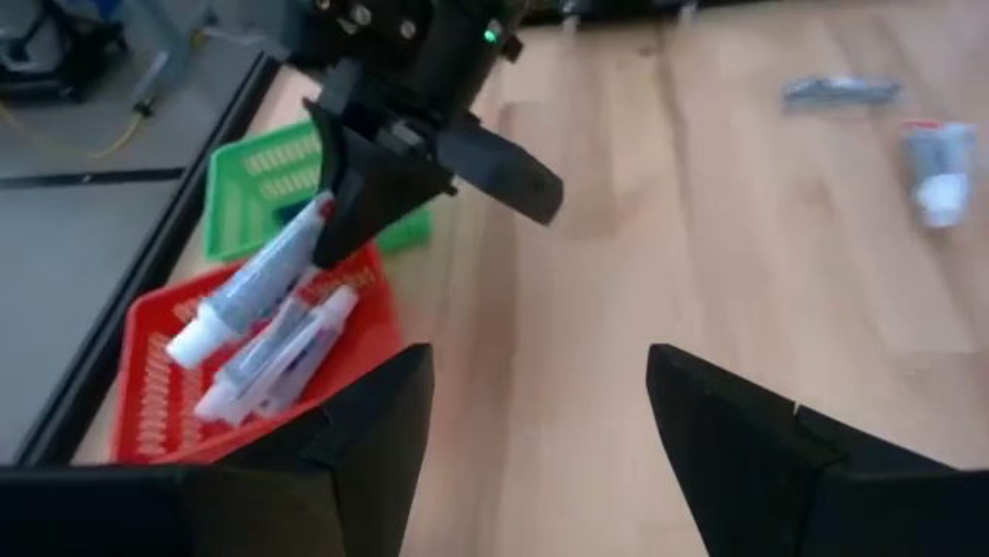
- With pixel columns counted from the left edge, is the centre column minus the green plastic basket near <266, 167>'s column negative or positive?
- Positive.
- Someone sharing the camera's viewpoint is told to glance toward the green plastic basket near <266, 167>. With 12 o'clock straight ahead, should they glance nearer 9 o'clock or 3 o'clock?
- 9 o'clock.
